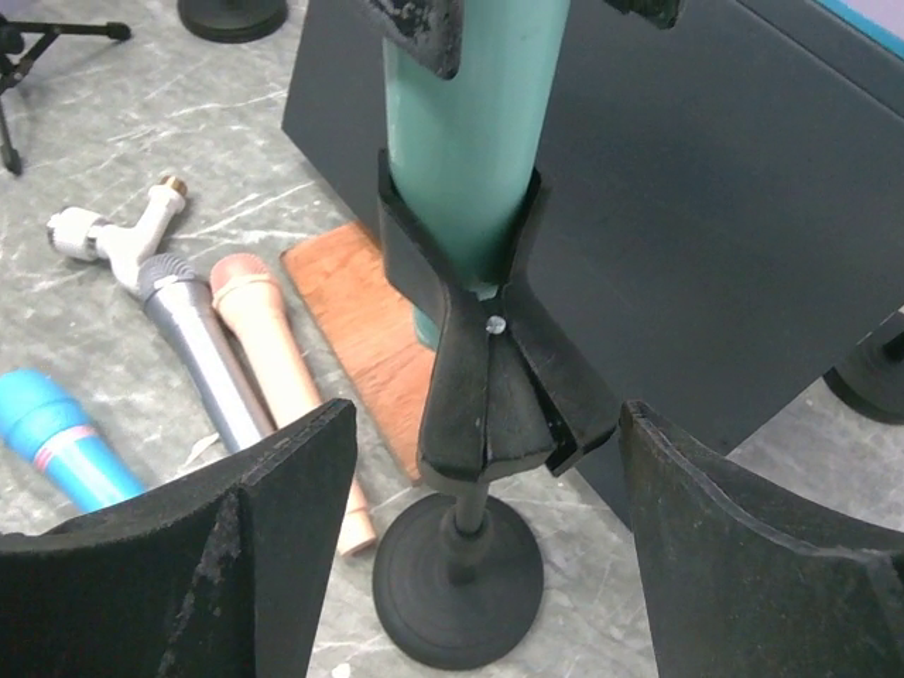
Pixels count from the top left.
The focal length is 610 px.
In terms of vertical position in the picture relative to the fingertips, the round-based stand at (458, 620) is further down.
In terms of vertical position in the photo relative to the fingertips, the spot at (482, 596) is further down.
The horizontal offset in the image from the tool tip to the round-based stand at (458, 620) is 2.5 cm left.
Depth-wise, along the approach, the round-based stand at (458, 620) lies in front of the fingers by 2.6 cm.
